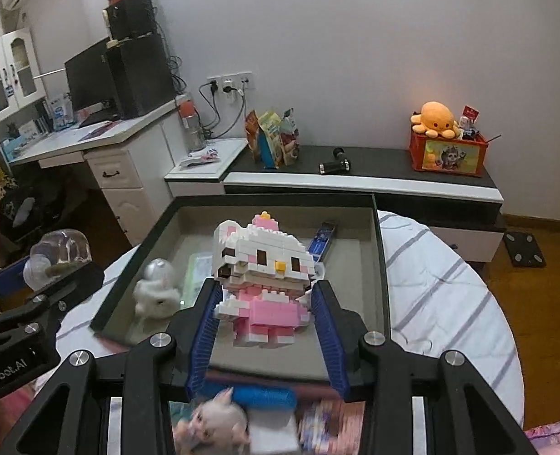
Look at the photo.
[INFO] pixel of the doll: x=216, y=423
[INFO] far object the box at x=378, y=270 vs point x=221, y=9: point x=221, y=9
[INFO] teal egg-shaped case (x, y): no teal egg-shaped case visible
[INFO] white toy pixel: x=154, y=285
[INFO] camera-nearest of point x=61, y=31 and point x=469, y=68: point x=469, y=68
